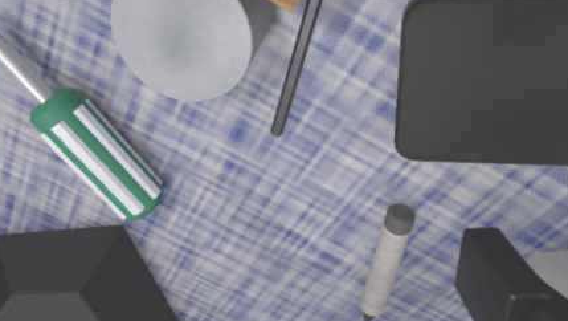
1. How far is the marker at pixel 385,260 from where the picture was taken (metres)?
Looks like 0.23 m.
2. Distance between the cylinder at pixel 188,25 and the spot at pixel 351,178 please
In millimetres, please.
Somewhere around 107 mm.
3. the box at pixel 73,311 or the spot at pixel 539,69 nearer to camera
The spot at pixel 539,69 is closer to the camera.
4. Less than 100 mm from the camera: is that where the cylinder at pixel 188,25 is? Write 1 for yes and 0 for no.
0
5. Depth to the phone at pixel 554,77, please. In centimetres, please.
Its depth is about 17 cm.
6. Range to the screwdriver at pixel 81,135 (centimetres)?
20 cm, roughly.
